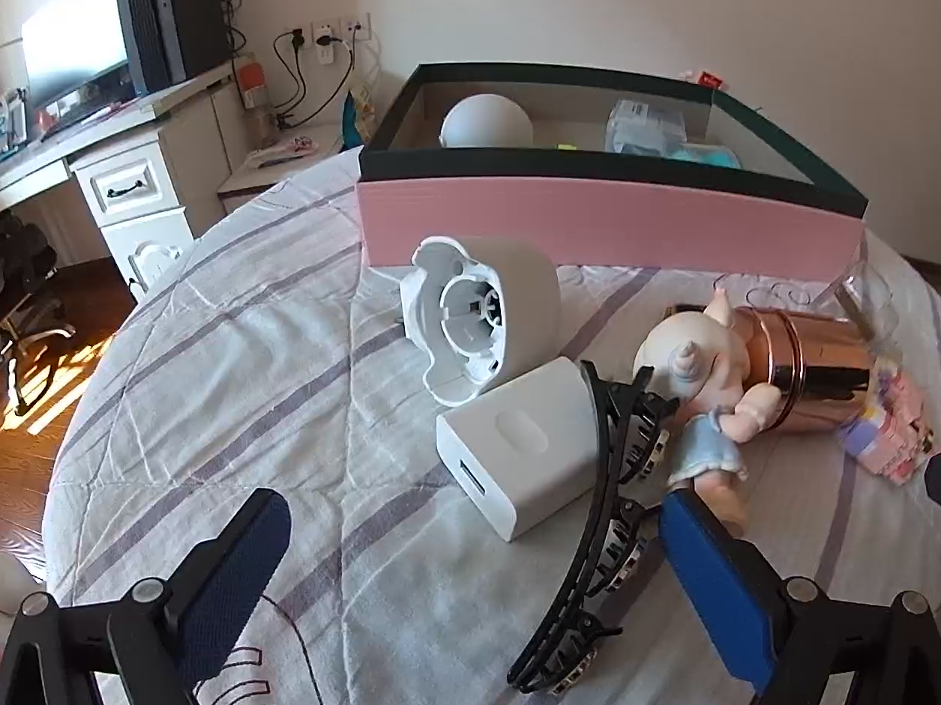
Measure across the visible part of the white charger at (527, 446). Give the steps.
Actual span ≈ 4.1 cm
Edge pixels: (498, 386), (559, 509)
Apparent span = √((559 - 498)² + (509 - 386)²) = 137 px
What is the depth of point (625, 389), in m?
0.12
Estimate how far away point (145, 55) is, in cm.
71.9
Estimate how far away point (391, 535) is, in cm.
12.6
